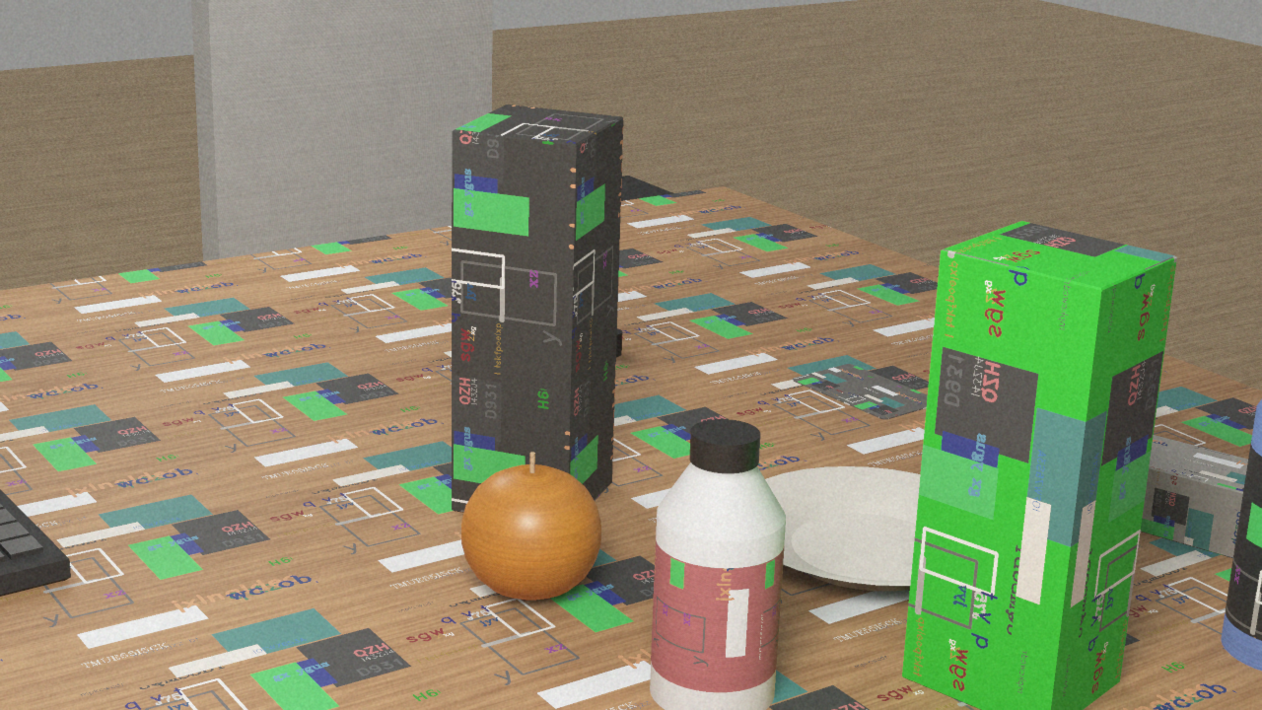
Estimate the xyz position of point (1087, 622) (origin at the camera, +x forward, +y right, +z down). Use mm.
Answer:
(825, 199, 117)

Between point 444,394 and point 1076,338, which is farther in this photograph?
point 444,394

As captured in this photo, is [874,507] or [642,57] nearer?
[874,507]

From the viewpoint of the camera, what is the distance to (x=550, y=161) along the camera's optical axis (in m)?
0.94

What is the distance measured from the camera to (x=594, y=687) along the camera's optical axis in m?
0.85

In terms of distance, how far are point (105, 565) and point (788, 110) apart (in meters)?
4.21

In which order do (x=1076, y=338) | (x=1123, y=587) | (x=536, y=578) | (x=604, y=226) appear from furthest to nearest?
(x=604, y=226), (x=536, y=578), (x=1123, y=587), (x=1076, y=338)

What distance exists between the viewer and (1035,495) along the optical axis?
797 millimetres

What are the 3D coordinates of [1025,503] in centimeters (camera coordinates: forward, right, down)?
(80.1, 16.7, 6.3)

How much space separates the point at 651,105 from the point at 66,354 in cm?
389.9

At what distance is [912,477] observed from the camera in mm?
1046

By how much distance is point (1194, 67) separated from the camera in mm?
5822

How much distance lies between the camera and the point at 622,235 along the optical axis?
154.4cm

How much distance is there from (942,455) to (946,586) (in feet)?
0.20

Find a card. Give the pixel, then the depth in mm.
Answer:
(865, 390), 1218 mm

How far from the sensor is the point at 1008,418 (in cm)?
79.7

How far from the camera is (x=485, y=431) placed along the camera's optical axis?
3.289ft

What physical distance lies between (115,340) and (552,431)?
1.356 feet
